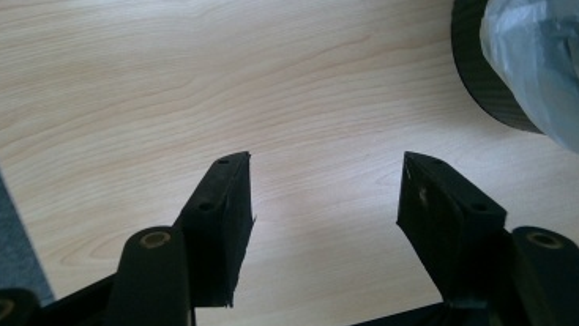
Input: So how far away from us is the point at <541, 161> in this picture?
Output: 32.1cm
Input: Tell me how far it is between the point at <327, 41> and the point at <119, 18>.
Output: 17.5cm
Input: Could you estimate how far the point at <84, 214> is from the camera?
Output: 31.3cm
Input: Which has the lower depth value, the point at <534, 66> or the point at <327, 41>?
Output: The point at <534, 66>
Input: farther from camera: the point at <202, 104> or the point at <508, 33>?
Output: The point at <202, 104>
